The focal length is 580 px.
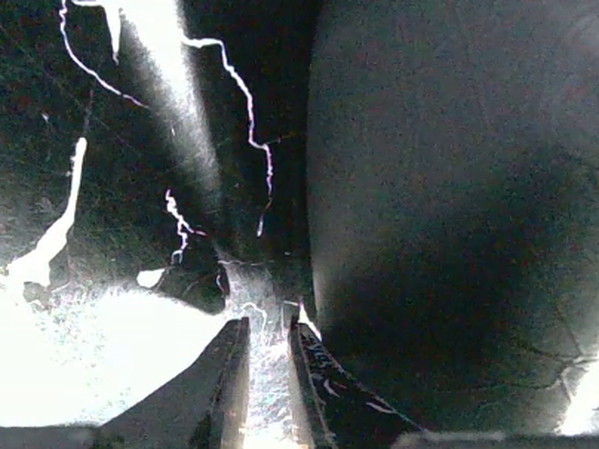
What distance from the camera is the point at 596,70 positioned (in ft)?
0.23

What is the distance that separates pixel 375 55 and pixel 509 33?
0.02 meters

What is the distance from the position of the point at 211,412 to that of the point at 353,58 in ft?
0.21

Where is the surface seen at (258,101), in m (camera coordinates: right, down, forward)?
(-0.008, -0.025, 0.118)

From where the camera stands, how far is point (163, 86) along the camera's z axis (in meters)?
0.10

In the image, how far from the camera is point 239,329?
131 mm

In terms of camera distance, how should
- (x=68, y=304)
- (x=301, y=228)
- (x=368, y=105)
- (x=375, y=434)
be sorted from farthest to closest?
(x=301, y=228) > (x=68, y=304) > (x=368, y=105) > (x=375, y=434)

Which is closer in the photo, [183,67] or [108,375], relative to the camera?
[183,67]

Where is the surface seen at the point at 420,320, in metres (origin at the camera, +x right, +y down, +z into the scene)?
(0.021, 0.017, 0.099)

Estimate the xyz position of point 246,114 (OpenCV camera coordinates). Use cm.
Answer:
(-1.1, -2.2, 11.8)

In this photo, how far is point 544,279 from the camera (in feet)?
0.25

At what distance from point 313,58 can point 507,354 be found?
6.6cm

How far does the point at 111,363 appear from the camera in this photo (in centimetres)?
14.1

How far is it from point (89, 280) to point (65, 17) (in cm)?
5.6

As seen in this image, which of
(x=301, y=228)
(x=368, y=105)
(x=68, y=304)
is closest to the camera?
(x=368, y=105)

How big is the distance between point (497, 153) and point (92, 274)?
85mm

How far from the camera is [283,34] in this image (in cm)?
11.2

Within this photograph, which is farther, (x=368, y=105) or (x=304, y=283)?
(x=304, y=283)

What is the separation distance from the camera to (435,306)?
3.74 inches

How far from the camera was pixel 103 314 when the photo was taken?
13.0cm

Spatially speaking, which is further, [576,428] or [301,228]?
[301,228]

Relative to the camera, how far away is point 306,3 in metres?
0.11
